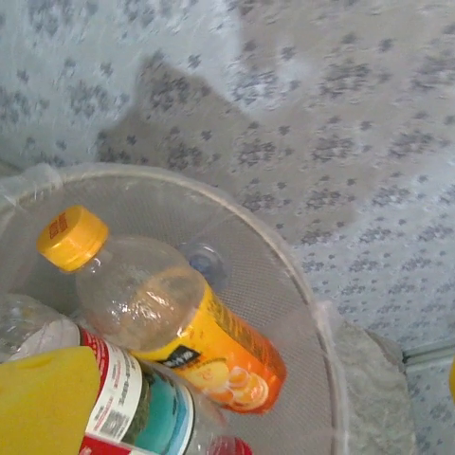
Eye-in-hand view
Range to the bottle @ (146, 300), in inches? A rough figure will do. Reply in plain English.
Approximately 8 inches.
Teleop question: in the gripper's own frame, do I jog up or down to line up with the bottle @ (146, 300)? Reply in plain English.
In the tool frame, the vertical direction toward the bottle @ (146, 300) is down.
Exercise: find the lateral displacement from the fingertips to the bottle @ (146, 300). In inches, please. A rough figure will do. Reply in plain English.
3 inches left to line up with the bottle @ (146, 300).
